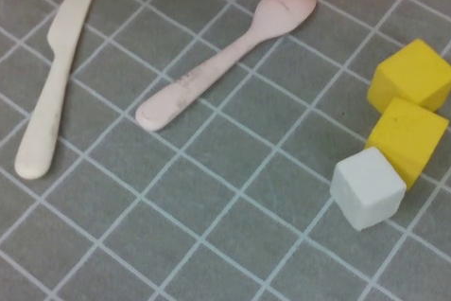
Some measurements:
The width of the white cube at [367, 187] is 0.041 metres.
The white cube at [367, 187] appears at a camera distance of 0.329 metres.
